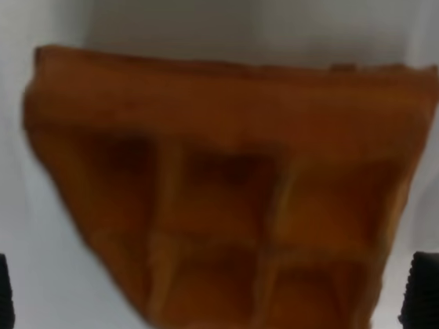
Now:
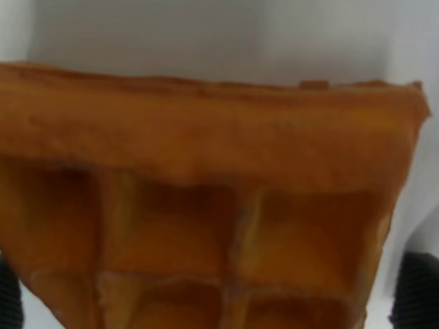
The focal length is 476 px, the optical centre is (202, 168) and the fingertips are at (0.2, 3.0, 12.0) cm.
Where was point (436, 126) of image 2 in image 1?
out of view
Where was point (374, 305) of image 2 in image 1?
[389, 280]
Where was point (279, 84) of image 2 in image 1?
[312, 67]
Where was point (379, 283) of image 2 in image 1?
[395, 254]
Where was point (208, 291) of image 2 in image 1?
[241, 254]
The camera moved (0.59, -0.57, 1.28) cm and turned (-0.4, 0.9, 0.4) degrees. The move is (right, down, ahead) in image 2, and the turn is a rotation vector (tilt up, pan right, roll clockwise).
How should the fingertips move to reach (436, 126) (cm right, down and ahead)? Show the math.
In image 1: out of view, so can't triangulate
Depth by eye ~ 10.3 cm
Right of the camera = (x - centre x) * depth / focal length = (436 - 202) * 10.3 / 476 = 5.1 cm
Down from the camera = (y - centre y) * depth / focal length = (126 - 168) * 10.3 / 476 = -0.9 cm
From the fingertips = (right, down, depth) - fingertips = (5.1, -0.9, 10.3) - (0.2, 3.0, 12.0) = (4.9, -3.9, -1.7) cm
Between the fingers? no
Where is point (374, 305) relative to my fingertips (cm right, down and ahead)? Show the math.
In image 1: (389, 280)
Lens distortion: small
With the camera's turn undone = (389, 280) rotated by (0.4, -0.9, -0.4) degrees = (381, 275)
Shift in y = 275 - 305 = -30 px
Pixels from centre = 275 - 168 = 107 px
Depth = (focal length * move down - pixels from centre * move ahead) / shift = (476 * (-0.57) - 107 * 1.28) / (-30) = (-271.32 - 136.96) / (-30) = -408.28 / (-30) = 13.6 cm
Right of the camera = (x - centre x) * depth / focal length = (374 - 202) * 13.6 / 476 = 4.9 cm
Down from the camera = (y - centre y) * depth / focal length = (305 - 168) * 13.6 / 476 = 3.9 cm
From the fingertips = (right, down, depth) - fingertips = (4.9, 3.9, 13.6) - (0.2, 3.0, 12.0) = (4.7, 0.9, 1.6) cm
Between the fingers? maybe
